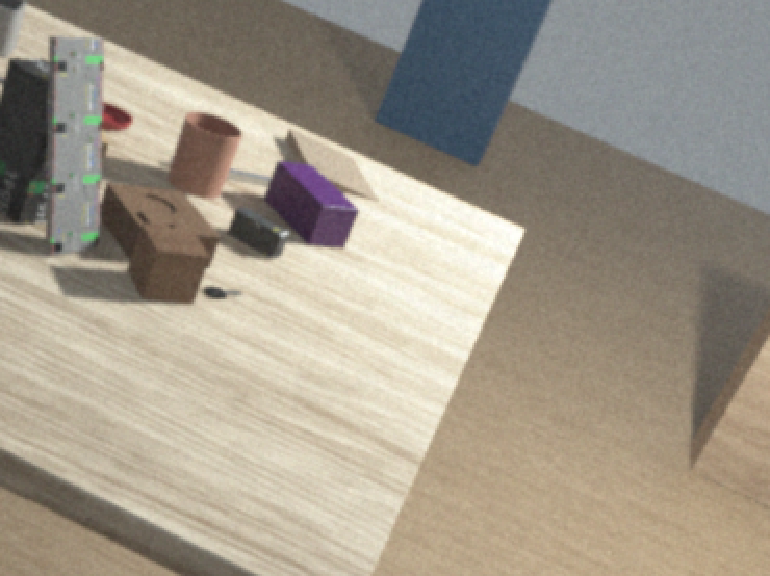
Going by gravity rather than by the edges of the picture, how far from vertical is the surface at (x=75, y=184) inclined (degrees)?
20 degrees.
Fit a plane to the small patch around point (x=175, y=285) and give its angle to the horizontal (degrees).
90 degrees.
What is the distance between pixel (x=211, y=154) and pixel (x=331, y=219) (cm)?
15.0 cm.
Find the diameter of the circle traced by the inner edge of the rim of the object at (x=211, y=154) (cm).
6.4 cm.
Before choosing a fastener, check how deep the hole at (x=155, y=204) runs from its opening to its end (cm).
0.3 cm.
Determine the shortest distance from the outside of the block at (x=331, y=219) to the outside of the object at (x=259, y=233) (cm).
5.8 cm.
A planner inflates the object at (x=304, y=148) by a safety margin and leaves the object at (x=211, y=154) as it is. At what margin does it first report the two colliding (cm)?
15.5 cm.
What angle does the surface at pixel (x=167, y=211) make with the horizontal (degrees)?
6 degrees.
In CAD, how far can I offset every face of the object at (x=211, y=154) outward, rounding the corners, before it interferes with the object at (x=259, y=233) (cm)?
7.0 cm.
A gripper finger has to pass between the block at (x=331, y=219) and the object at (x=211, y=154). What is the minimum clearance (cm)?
5.3 cm.
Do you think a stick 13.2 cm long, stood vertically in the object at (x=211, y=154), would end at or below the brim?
Nope.
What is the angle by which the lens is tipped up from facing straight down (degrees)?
67 degrees.
